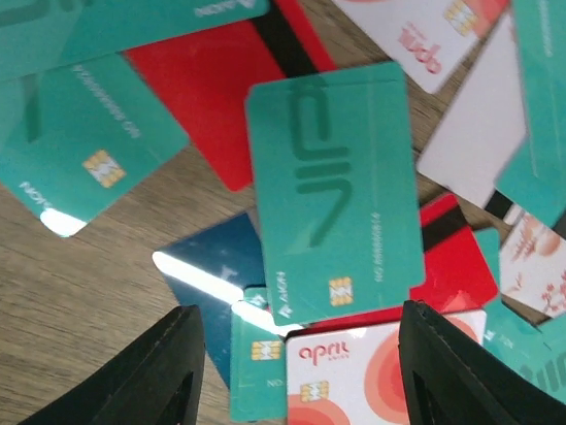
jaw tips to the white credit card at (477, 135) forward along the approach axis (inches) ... 3.0
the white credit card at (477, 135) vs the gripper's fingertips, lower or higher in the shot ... higher
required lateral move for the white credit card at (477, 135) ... right
